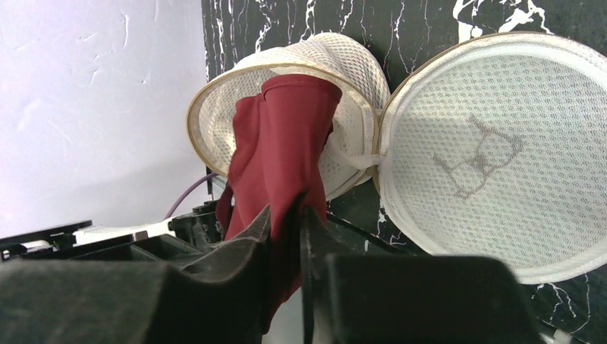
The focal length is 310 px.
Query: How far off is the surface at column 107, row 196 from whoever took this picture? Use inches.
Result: approximately 24.7 inches
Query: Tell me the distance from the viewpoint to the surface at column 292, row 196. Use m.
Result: approximately 0.130 meters
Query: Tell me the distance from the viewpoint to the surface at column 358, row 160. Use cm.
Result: approximately 23.5 centimeters
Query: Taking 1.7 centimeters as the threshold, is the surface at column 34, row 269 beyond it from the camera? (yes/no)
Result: yes
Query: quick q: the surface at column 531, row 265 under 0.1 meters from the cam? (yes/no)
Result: no
